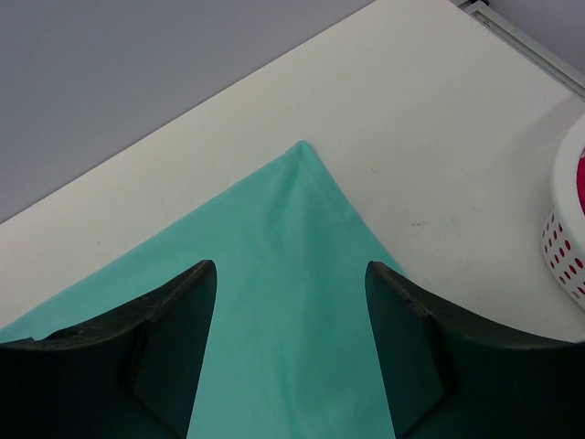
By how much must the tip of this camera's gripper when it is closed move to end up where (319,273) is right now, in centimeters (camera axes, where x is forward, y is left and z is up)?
(14.0, -2.6, -2.6)

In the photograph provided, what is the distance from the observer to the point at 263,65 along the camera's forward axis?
0.398 metres

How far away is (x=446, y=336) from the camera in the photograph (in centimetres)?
7.1

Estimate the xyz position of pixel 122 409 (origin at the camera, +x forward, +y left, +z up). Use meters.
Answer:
(0.070, 0.033, -0.038)

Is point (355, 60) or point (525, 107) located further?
point (355, 60)

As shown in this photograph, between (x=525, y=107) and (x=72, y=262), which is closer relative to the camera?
(x=525, y=107)

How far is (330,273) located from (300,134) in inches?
5.51

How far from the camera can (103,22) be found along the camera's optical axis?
287mm

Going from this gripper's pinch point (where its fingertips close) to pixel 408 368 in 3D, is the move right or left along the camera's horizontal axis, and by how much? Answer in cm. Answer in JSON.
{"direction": "right", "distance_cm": 3.3}

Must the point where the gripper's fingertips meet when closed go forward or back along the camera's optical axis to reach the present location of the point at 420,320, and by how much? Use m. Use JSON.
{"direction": "back", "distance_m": 0.066}

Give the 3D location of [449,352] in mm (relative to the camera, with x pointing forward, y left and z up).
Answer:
(67, -30, -25)

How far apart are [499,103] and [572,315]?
18.3cm

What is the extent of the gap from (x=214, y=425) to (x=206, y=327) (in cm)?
16.9

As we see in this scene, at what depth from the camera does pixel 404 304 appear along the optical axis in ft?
0.310

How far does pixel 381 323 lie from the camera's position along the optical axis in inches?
4.72

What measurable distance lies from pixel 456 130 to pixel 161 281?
0.958 ft

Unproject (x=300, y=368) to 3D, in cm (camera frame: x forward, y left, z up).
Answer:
(26.4, -0.7, -11.0)

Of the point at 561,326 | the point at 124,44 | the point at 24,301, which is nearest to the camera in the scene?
the point at 561,326

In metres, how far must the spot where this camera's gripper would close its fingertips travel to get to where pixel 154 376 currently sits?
0.073

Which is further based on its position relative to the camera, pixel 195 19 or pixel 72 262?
pixel 72 262

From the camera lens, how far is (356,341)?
0.263 m

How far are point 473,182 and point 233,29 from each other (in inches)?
10.30

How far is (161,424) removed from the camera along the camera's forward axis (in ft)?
0.297

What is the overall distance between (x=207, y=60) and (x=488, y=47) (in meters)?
0.275

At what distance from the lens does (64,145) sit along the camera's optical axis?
0.357 m

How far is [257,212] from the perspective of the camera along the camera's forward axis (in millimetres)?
324

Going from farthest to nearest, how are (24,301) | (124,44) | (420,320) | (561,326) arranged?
(24,301)
(124,44)
(561,326)
(420,320)
